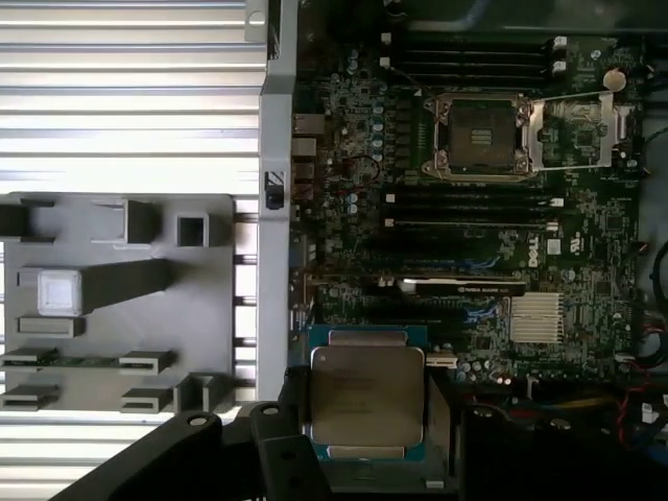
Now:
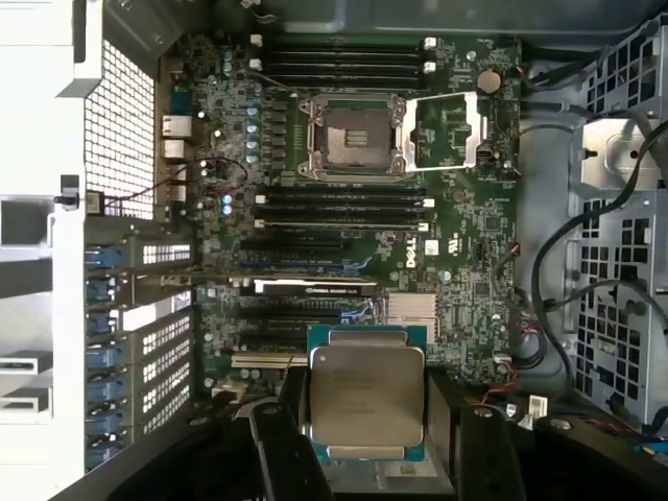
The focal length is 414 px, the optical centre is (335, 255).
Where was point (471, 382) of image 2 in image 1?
[592, 381]
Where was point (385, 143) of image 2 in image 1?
[510, 142]
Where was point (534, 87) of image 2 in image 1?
[655, 86]
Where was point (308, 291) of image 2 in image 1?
[460, 290]
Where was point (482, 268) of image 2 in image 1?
[604, 267]
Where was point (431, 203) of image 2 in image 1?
[560, 202]
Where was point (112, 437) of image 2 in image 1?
hidden
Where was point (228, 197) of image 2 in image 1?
[354, 196]
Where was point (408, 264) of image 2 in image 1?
[530, 263]
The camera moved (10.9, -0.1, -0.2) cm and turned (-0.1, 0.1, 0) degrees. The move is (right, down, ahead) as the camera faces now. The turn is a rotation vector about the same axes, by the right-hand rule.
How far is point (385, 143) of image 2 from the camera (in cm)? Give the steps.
In image 1: (510, 142)
Lens distortion: small
Corrected for the turn = (510, 142) rotated by (0.1, -0.1, 0) degrees = (509, 141)
Parallax in x = 509 − 385 = 124 px
Pixels from centre = 509 − 335 = 174 px
Depth = (focal length × move right − pixels from centre × move ahead) / parallax = (414 × 10.9 − 174 × (-0.2)) / 124 = (4512.6 − (-34.8)) / 124 = 4547.4 / 124 = 36.7 cm
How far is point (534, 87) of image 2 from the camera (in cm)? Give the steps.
In image 1: (655, 86)
Lens distortion: small
Corrected for the turn = (655, 86) rotated by (0.1, -0.1, 0) degrees = (654, 85)
Parallax in x = 654 − 534 = 120 px
Pixels from centre = 654 − 335 = 319 px
Depth = (focal length × move right − pixels from centre × move ahead) / parallax = (414 × 10.9 − 319 × (-0.2)) / 120 = (4512.6 − (-63.8)) / 120 = 4576.4 / 120 = 38.1 cm
